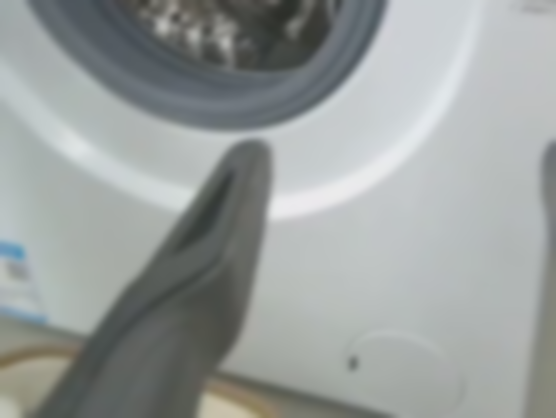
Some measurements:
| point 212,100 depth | 57.8cm |
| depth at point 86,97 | 63.4cm |
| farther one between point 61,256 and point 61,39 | point 61,256 |
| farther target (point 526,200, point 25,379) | point 25,379 |
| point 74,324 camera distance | 80.4cm |
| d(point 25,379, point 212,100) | 28.4cm |
